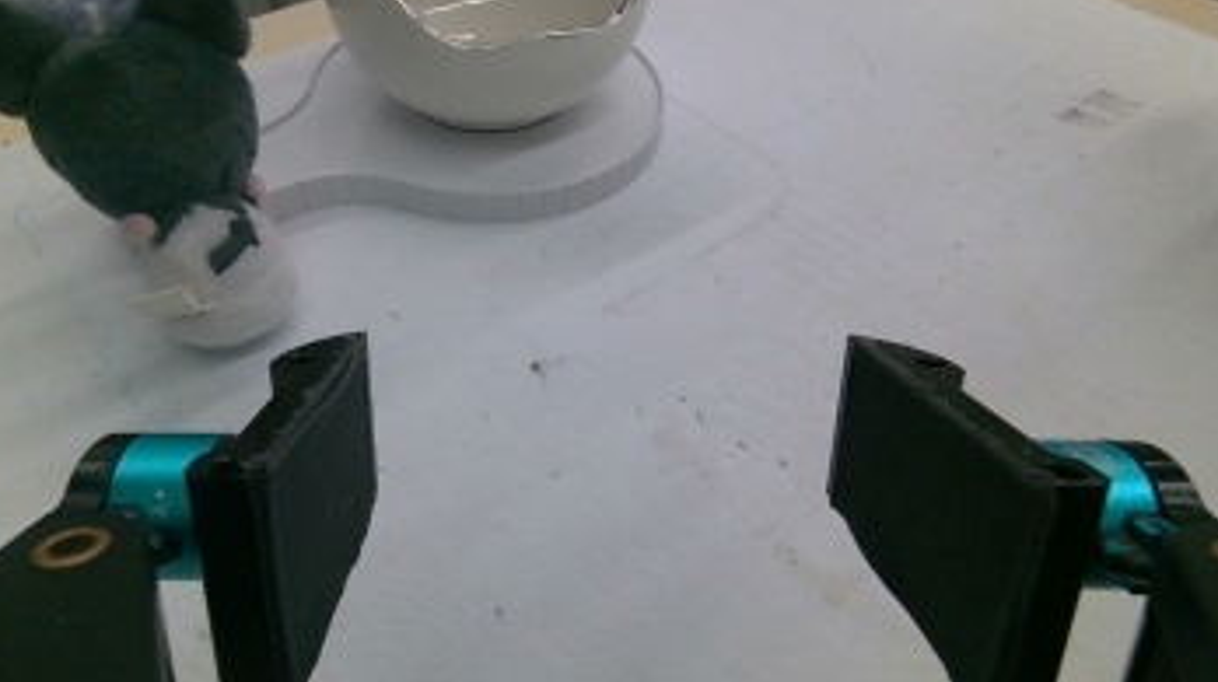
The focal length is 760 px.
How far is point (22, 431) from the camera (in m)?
0.24
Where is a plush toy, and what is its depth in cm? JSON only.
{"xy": [117, 75], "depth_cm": 21.2}
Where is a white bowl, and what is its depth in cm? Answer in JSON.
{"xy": [488, 15], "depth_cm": 35.0}
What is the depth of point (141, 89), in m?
0.21
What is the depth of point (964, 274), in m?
0.31
